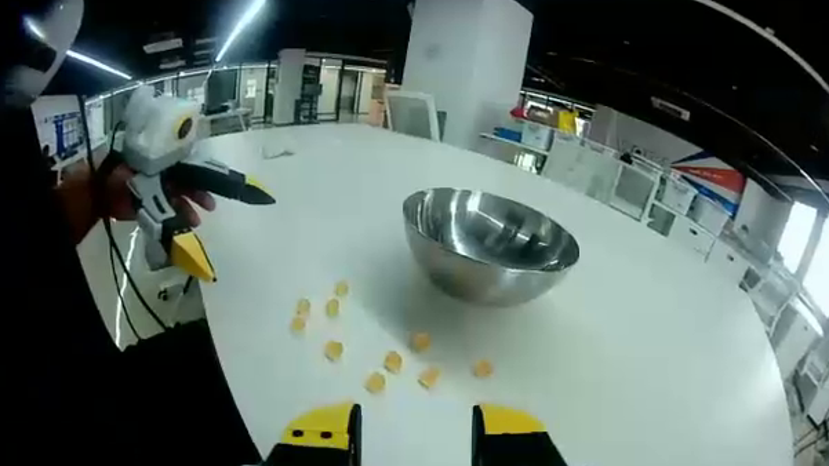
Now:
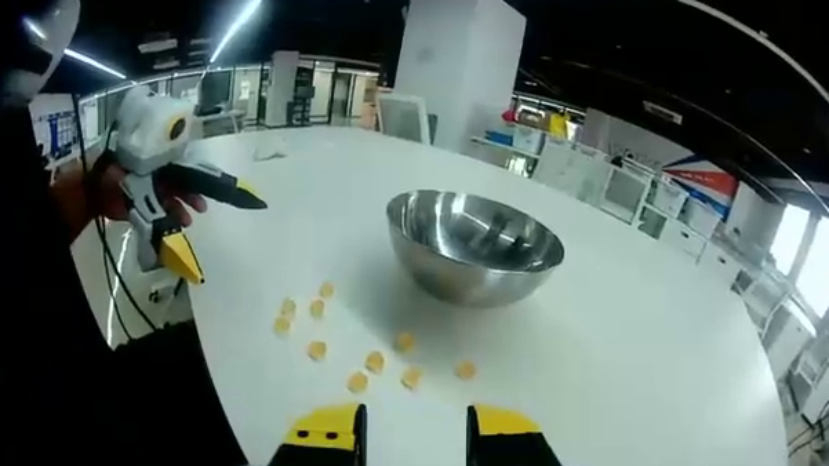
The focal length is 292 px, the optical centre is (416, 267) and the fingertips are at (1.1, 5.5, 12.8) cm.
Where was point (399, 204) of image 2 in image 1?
[415, 202]
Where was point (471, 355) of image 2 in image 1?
[488, 354]
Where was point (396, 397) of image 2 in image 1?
[413, 397]
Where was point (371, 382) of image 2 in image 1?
[389, 382]
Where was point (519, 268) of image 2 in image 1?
[534, 267]
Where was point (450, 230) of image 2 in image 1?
[465, 229]
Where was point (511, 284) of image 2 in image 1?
[527, 283]
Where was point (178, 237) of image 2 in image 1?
[189, 237]
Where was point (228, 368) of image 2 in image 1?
[242, 368]
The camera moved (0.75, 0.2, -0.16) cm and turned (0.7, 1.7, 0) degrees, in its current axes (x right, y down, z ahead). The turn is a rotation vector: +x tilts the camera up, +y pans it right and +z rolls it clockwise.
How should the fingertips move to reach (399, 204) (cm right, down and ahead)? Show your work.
Same point in image 1: (415, 202)
Lens distortion: small
With the camera's turn undone = (415, 202) rotated by (-0.7, -1.7, 0) degrees = (406, 206)
Disparity in x = 406 - 399 = 7 px, too small to triangulate
Depth by eye ≈ 33.2 cm
Right of the camera ≈ -2.0 cm
Down from the camera ≈ -7.3 cm
From the fingertips = (right, down, depth) - fingertips = (-2.0, -7.3, 33.2) - (1.1, 5.5, 12.8) = (-3.1, -12.8, 20.4) cm
If I closed now, would that point be between the fingertips? no
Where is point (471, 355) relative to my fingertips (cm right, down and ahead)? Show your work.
Same point in image 1: (488, 354)
Lens distortion: small
With the camera's turn undone = (488, 354) rotated by (-0.7, -1.7, 0) degrees = (479, 357)
Disparity in x = 479 - 471 = 8 px, too small to triangulate
Depth by eye ≈ 26.2 cm
Right of the camera ≈ 5.1 cm
Down from the camera ≈ 8.3 cm
From the fingertips = (right, down, depth) - fingertips = (5.1, 8.3, 26.2) - (1.1, 5.5, 12.8) = (4.0, 2.8, 13.4) cm
If I closed now, would that point be between the fingertips? no
